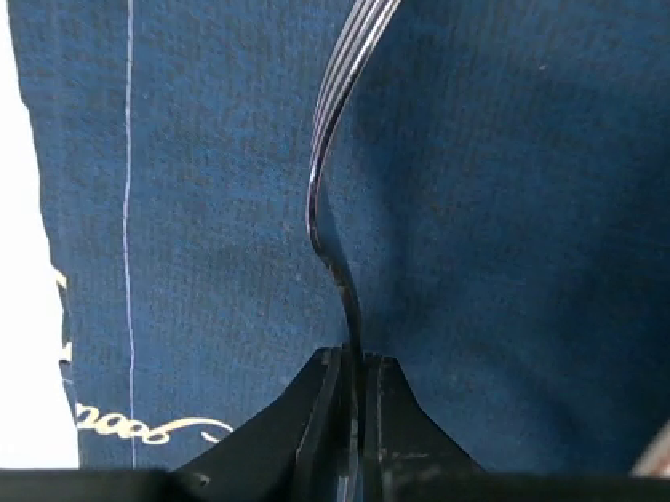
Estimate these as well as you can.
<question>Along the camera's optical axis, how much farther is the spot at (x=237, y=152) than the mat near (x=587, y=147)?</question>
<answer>2.1 centimeters</answer>
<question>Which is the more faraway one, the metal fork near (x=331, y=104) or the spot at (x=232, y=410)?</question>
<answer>The spot at (x=232, y=410)</answer>
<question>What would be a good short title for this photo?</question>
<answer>Gripper Holding a Fork Over Blue</answer>
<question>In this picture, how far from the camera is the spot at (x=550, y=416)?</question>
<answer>14.9 centimeters</answer>
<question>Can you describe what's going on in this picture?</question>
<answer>A dark gripper is holding a shiny metal fork by its handle, with the tines pointing toward the top of the view. Beneath it is a dark blue mat or cloth with a thin pale line down the left side and cream-coloured curly lettering near the lower left. A strip of bright white shows along the left edge, and a bit of something pale pinkish peeks in at the lower right.</answer>
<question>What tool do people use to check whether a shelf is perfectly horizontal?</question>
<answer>A spirit level</answer>
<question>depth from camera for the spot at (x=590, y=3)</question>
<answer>10.4 centimeters</answer>
